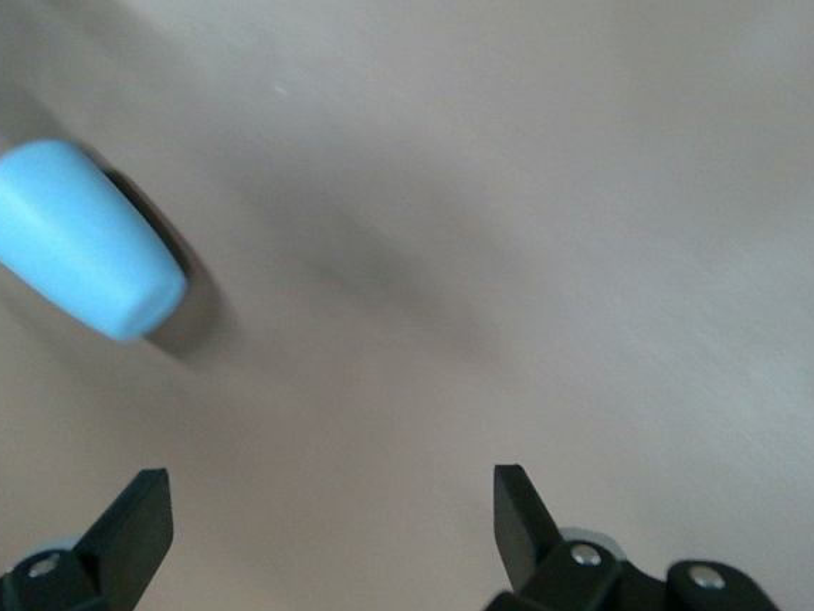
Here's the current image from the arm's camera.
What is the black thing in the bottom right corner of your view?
It's one of my gripper's fingers, with silver screws in it.
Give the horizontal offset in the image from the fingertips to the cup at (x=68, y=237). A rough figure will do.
144 millimeters left
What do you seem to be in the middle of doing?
I can't be certain, but with my gripper open and empty above the surface, I may be about to pick something up.
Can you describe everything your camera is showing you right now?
I see a plain, smooth greyish-beige surface with soft shadows across it. A light blue, rounded, tapered object, possibly a cup, is partly cut off at the left edge. The two black jaws of my gripper, with metal screws, reach in from the bottom.
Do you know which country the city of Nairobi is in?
Nairobi is in Kenya.
